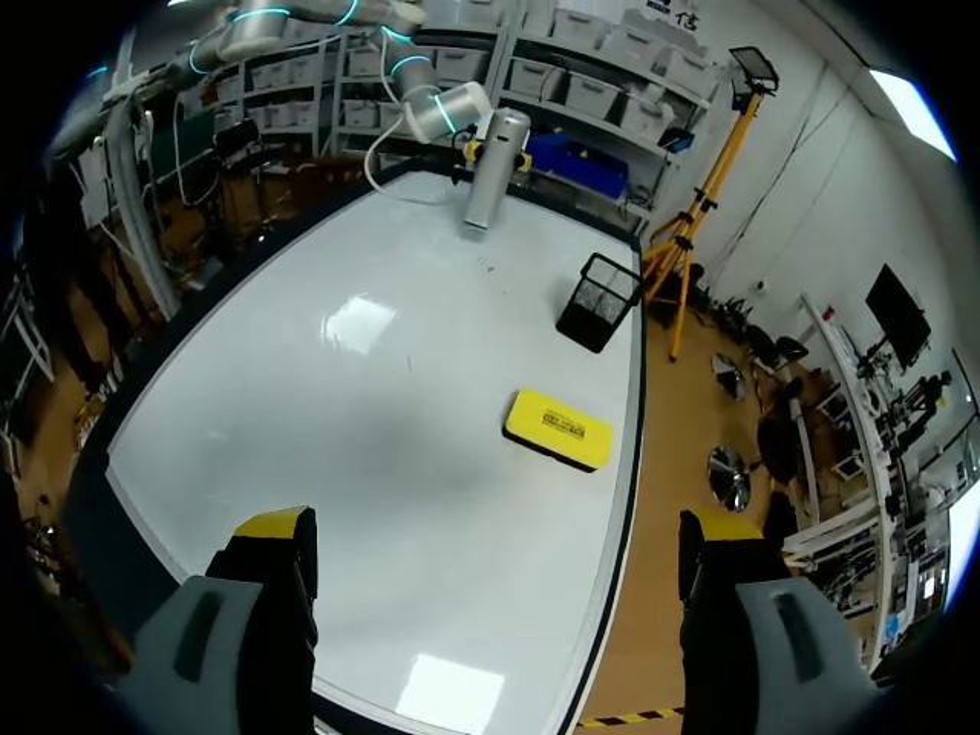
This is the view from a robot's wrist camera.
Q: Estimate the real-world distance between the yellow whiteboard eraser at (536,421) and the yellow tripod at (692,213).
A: 84.9 inches
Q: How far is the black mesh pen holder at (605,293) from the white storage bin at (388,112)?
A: It comes to 83.0 inches.
